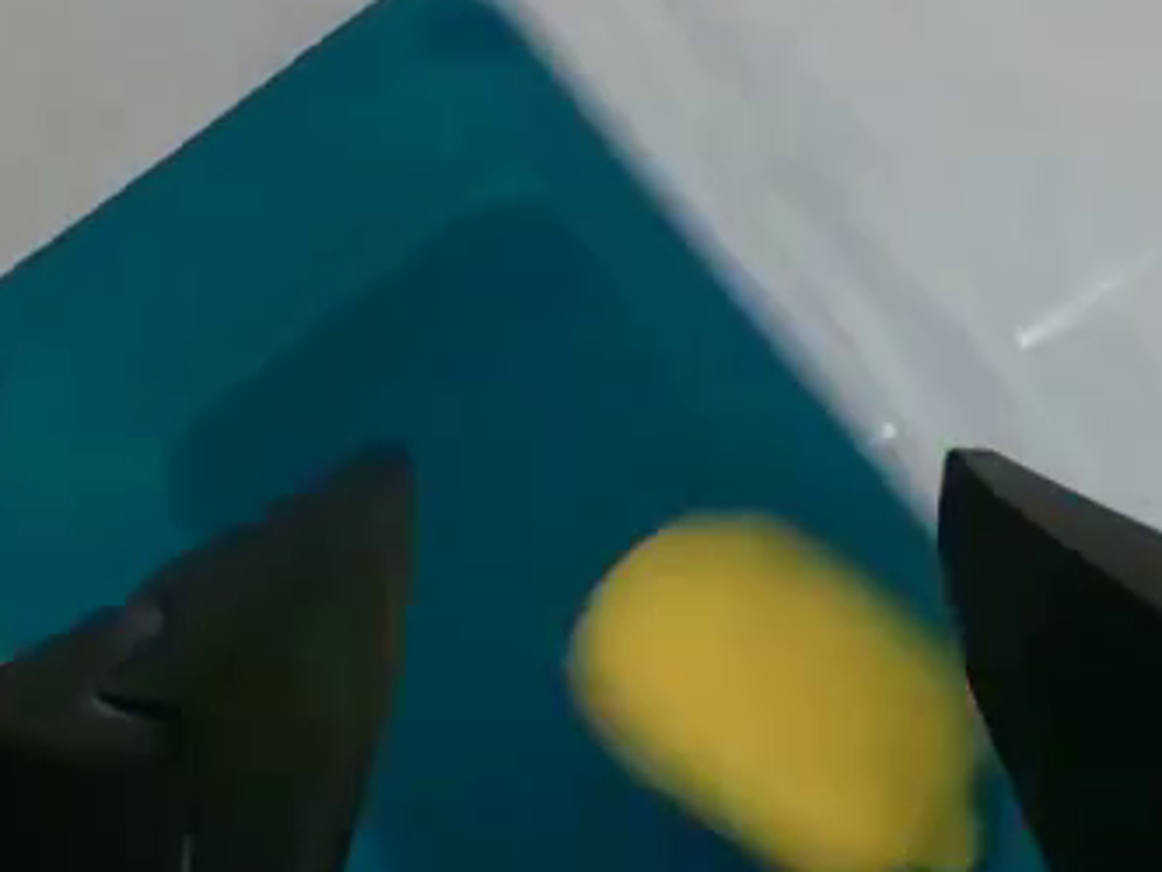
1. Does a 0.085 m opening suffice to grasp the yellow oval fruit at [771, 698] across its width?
yes
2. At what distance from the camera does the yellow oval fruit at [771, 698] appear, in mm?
Depth: 172 mm.
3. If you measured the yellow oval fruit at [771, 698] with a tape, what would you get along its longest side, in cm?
Around 7.0 cm, longest side.
